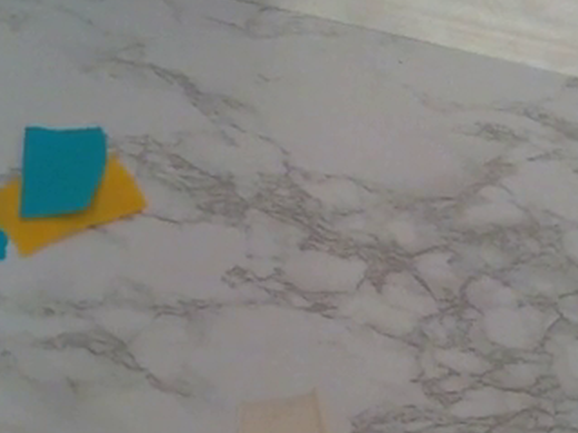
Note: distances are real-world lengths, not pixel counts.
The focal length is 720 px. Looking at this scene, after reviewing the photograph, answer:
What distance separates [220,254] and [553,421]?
0.169 metres

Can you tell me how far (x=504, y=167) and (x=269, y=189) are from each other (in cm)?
13.6

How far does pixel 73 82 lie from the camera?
1.273 ft

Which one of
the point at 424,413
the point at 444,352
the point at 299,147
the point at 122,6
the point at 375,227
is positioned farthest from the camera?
the point at 122,6

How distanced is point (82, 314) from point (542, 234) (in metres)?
0.234

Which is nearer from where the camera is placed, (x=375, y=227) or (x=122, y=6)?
(x=375, y=227)

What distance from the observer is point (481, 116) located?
0.421 m

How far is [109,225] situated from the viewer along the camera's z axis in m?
0.335

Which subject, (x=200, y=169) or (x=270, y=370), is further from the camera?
(x=200, y=169)

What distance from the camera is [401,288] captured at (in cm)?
33.7

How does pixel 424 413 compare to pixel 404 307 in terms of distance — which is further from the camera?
pixel 404 307

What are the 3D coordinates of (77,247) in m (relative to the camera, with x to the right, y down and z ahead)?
(-0.095, 0.015, 0.325)

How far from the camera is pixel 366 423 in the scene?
292mm

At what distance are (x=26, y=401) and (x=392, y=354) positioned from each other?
154mm

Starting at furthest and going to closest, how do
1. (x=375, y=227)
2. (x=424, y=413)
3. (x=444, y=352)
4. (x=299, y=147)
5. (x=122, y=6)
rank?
(x=122, y=6), (x=299, y=147), (x=375, y=227), (x=444, y=352), (x=424, y=413)

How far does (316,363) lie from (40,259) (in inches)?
5.10

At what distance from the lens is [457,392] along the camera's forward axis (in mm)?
307

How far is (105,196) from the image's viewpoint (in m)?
0.344

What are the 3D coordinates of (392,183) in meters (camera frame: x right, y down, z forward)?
(0.055, -0.016, 0.378)

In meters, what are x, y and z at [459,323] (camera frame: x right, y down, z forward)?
(0.080, 0.050, 0.330)

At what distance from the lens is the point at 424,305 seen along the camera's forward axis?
333 millimetres

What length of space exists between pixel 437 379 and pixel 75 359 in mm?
155

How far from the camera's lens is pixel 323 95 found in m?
0.412
